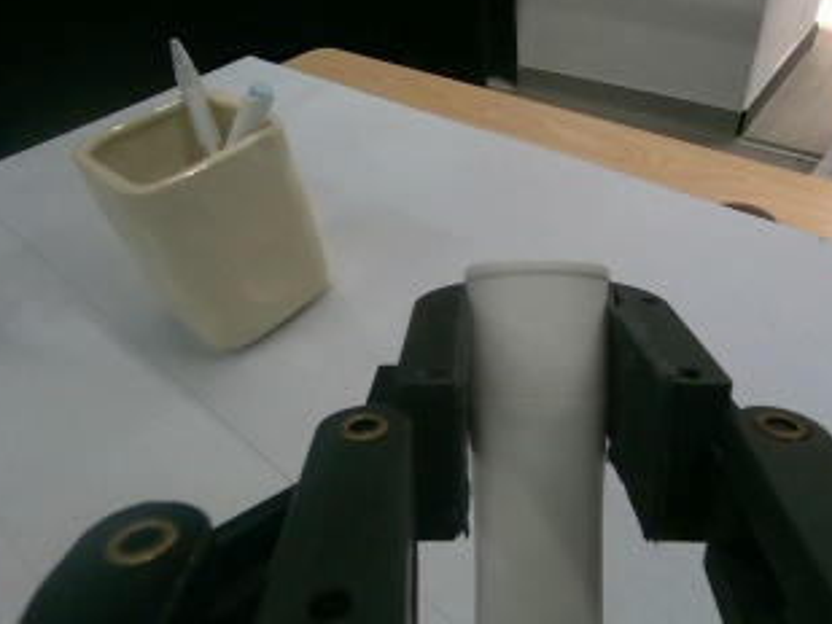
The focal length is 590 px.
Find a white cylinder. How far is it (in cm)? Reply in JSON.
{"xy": [537, 299], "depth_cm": 9.0}
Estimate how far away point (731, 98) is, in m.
1.590
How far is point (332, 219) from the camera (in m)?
0.403
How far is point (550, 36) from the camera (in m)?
1.817
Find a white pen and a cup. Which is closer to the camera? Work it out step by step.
White pen: at (189, 79), depth ≈ 29.8 cm
Cup: at (208, 213), depth ≈ 26.2 cm
Compare the depths: 26.2 < 29.8
Closer: cup
